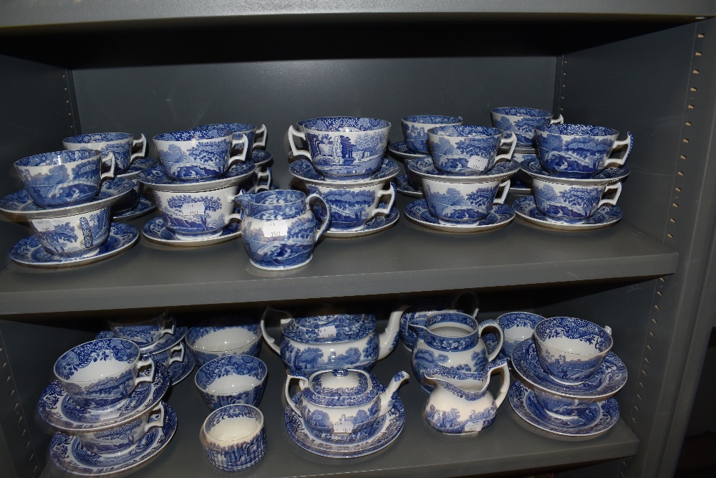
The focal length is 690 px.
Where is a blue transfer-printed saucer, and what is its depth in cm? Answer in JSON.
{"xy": [97, 419], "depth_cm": 83.7}
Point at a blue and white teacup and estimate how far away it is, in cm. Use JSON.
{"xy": [343, 145], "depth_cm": 81.8}
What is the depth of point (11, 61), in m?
0.83
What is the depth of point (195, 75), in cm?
100.7
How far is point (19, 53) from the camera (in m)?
0.85
